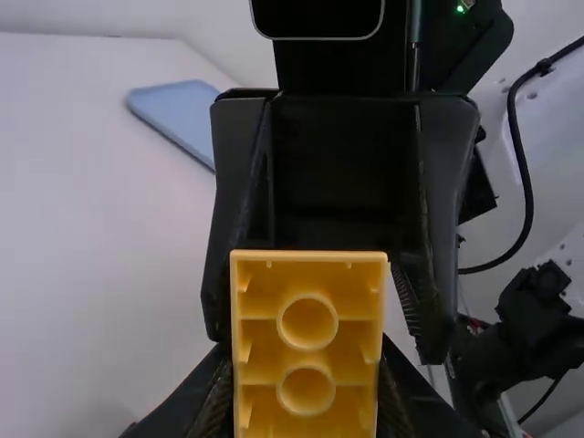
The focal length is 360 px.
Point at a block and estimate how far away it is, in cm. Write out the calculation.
Position in the image: (307, 307)
Edge pixels: (232, 344), (380, 344)
Span in the image = 380 - 232 = 148 px
Actual span: about 3.2 cm
Depth = focal length * actual span / span in the image = 360 * 3.2 / 148 = 7.8 cm
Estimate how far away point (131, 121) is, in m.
0.472
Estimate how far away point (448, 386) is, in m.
0.426
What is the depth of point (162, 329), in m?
0.285
